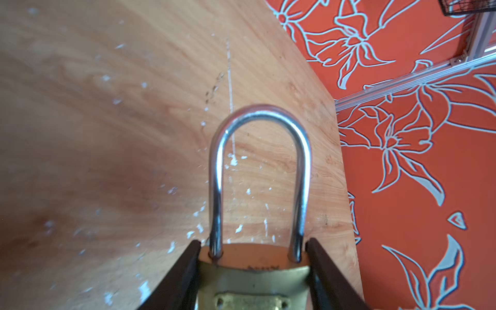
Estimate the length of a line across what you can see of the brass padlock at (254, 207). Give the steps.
Physical span ≈ 4.4 cm
Edges: (209, 207), (306, 207)
Apparent span = 306 − 209 = 97 px
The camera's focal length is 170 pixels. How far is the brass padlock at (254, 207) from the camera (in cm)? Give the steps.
Distance = focal length × physical span / apparent span = 170 × 4.4 / 97 = 7.7 cm
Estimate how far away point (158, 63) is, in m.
0.172
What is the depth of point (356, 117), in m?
0.733
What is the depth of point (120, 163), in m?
0.133
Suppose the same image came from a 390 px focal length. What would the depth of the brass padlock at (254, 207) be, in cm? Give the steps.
Distance = focal length × physical span / apparent span = 390 × 4.4 / 97 = 17.7 cm
